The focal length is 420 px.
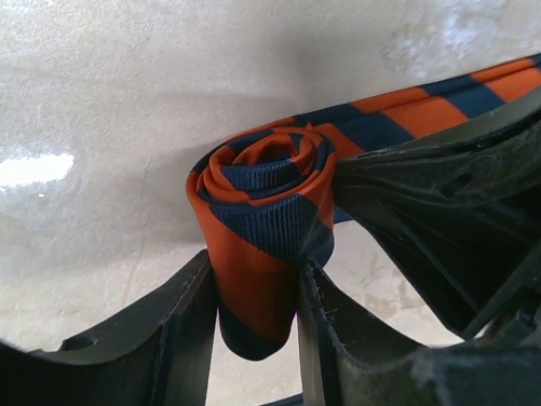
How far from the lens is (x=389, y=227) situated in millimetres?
156

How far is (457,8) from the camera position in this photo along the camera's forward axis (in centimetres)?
18.7

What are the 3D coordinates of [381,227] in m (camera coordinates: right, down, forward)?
(0.043, 0.009, 0.160)

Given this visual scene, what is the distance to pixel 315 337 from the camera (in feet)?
0.259

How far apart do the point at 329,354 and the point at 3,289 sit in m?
0.162

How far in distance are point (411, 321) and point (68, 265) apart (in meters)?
0.191

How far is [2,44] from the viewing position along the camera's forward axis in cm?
14.5

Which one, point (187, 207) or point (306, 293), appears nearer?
point (306, 293)

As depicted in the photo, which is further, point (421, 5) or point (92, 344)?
point (421, 5)

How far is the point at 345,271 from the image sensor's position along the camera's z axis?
223mm

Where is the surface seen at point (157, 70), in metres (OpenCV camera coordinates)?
(-0.044, -0.051, 0.161)

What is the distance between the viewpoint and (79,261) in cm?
18.1

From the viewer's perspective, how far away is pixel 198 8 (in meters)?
0.157

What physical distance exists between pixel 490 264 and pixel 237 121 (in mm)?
110

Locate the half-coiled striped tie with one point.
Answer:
(261, 242)

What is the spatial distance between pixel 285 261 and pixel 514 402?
0.093m

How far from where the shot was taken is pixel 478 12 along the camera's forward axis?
0.190 m

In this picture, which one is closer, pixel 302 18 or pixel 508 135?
pixel 508 135
